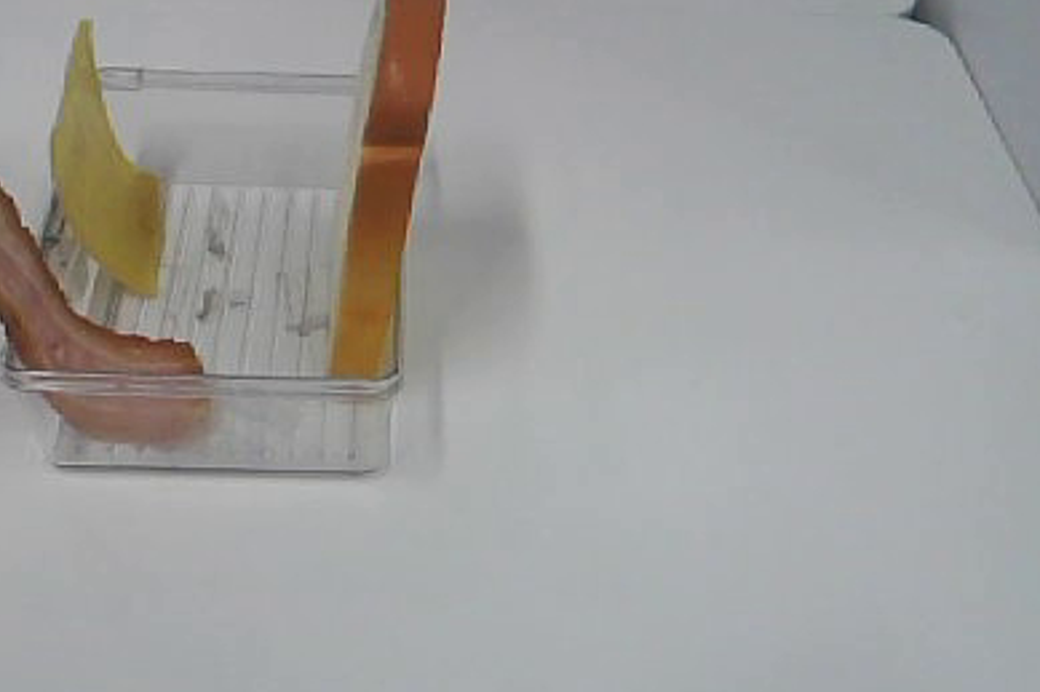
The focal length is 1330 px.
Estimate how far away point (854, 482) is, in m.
0.474
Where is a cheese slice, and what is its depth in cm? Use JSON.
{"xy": [402, 46], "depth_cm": 42.1}
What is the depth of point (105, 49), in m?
0.642
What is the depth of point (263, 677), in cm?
41.6
